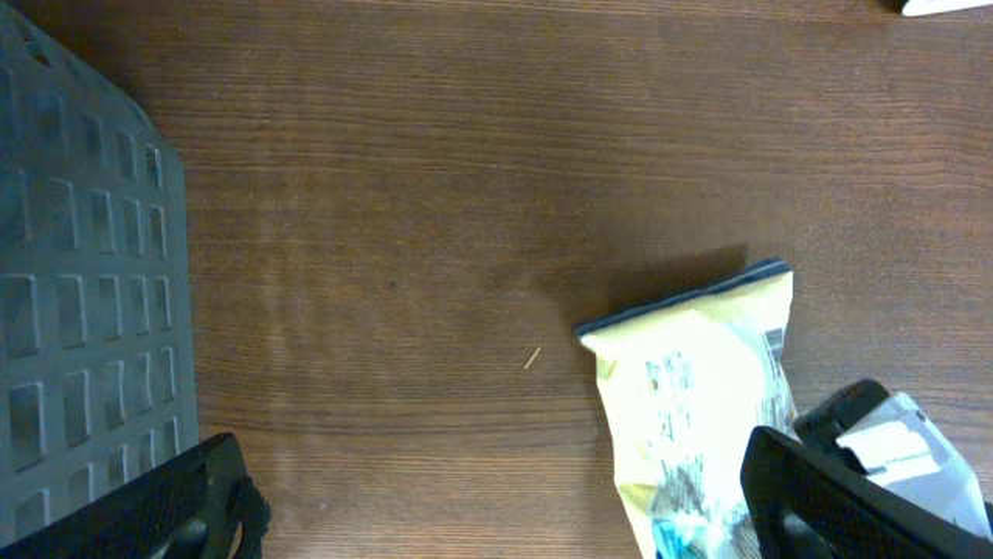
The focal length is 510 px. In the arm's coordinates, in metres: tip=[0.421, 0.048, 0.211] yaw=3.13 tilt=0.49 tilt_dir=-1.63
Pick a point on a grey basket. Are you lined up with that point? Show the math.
Grey basket: at (98, 390)
Going straight down, the gripper lands at: (488, 345)
Offset right in the image: about -0.170 m
Offset up in the image: about -0.012 m
Image right, in the arm's axes = (cos(yaw), sin(yaw)) = (cos(3.13), sin(3.13)) = (-1.000, 0.012)
Image up, in the arm's axes = (-sin(yaw), cos(yaw)) = (-0.012, -1.000)
Move = offset right * image right + offset up * image up = -0.170 * (-1.000, 0.012) + (-0.012) * (-0.012, -1.000) = (0.170, 0.010) m
New position = tip + move = (0.421, 0.048) + (0.170, 0.010) = (0.591, 0.058) m
Length of the move = sqrt(0.170^2 + 0.010^2) = 0.170 m
Lined up (within 0.02 m)? 0.170 >= 0.02, so no
